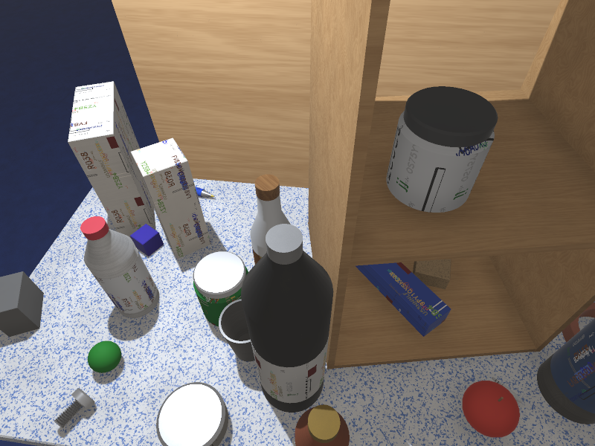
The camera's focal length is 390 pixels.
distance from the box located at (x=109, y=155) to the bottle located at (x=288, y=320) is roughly 41.7 centimetres
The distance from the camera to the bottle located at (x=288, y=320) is 33.6 centimetres.
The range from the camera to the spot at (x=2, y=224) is 168.6 centimetres.
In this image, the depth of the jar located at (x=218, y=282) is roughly 53.4 centimetres.
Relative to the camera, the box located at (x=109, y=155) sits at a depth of 58.6 centimetres.
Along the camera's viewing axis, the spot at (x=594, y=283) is 44.6 centimetres out.
